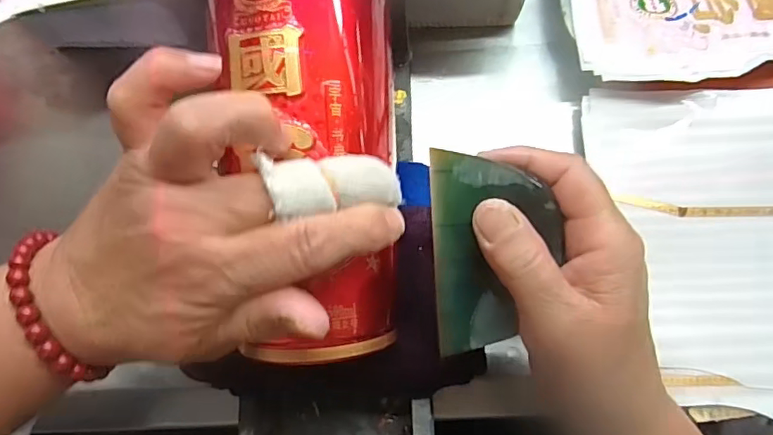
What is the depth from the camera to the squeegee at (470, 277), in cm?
23.5
